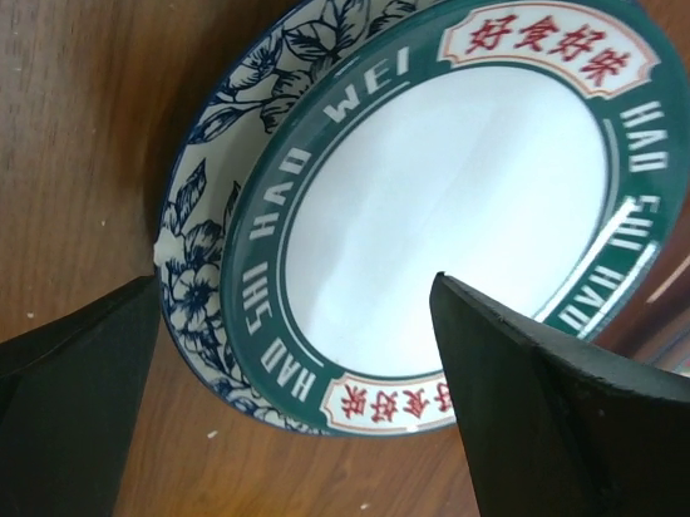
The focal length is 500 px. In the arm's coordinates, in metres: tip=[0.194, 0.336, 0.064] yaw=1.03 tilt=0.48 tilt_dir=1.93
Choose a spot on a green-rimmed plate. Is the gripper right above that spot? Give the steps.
Green-rimmed plate: at (496, 146)
Going straight down, the gripper lands at: (271, 240)
Gap right in the picture: about 0.092 m
Gap up in the picture: about 0.023 m
Picture right, in the arm's axes = (cos(yaw), sin(yaw)) = (cos(1.03), sin(1.03)) = (0.515, 0.857)
Picture up, in the arm's axes = (-sin(yaw), cos(yaw)) = (-0.857, 0.515)
Move = gap right * picture right + gap up * picture up = 0.092 * (0.515, 0.857) + 0.023 * (-0.857, 0.515) = (0.028, 0.091) m
New position = tip + move = (0.194, 0.336) + (0.028, 0.091) = (0.222, 0.427) m
Distance to move = sqrt(0.028^2 + 0.091^2) = 0.095 m
Lined up (within 0.02 m)? 0.095 >= 0.02, so no
